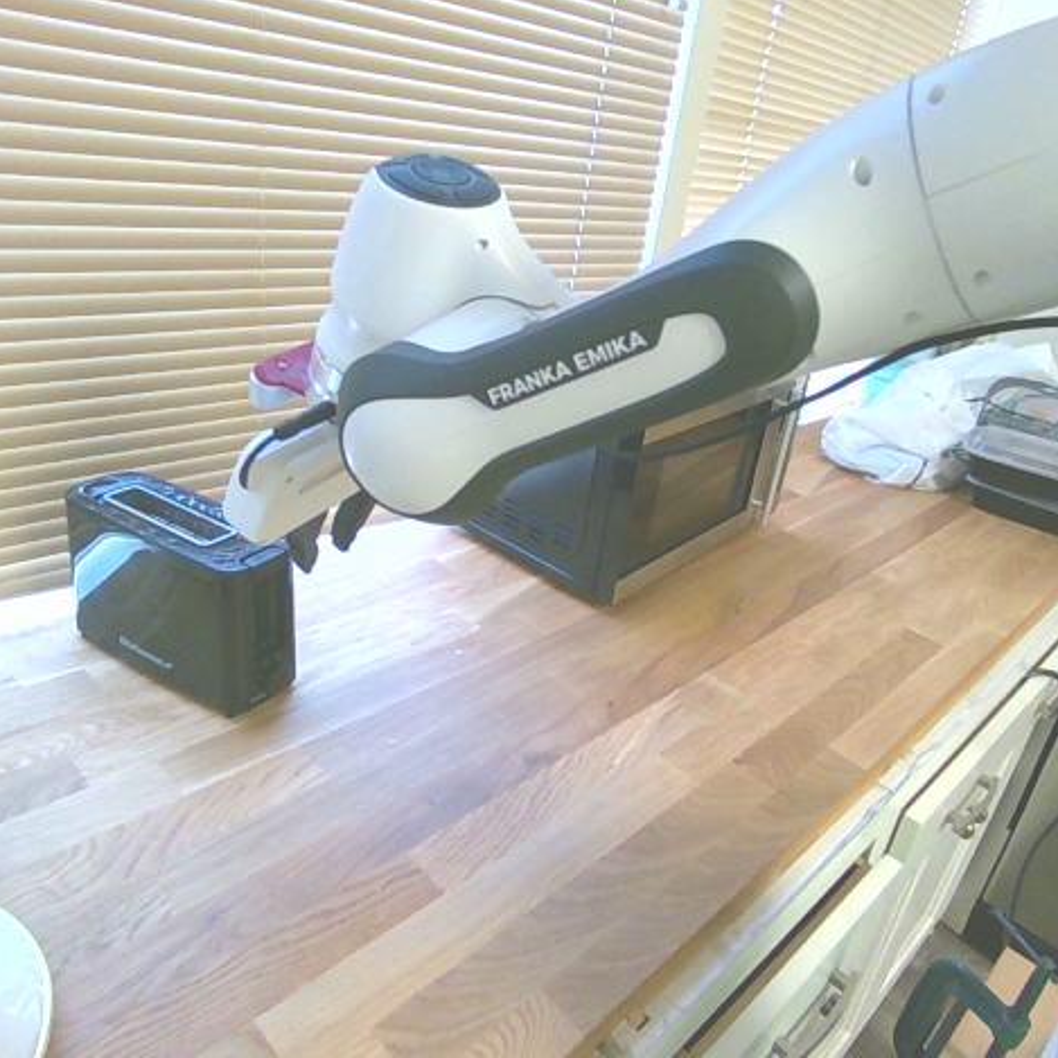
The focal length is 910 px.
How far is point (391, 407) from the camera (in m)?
0.434
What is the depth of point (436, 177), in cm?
49.2
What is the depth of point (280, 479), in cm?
55.6
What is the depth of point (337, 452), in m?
0.588
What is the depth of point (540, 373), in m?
0.401
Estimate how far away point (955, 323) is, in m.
0.376
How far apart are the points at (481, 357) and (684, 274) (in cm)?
10.3
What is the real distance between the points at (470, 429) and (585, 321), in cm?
8.0
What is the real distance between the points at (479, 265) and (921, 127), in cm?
23.8
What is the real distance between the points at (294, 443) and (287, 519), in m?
0.060
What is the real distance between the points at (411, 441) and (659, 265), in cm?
14.4
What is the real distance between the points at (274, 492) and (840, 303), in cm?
36.2
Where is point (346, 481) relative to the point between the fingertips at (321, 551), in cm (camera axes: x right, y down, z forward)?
4.7, -5.3, -10.1
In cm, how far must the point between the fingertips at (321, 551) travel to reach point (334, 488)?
12.5
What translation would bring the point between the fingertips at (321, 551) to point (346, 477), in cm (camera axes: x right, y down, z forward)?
4.9, -5.6, -10.6
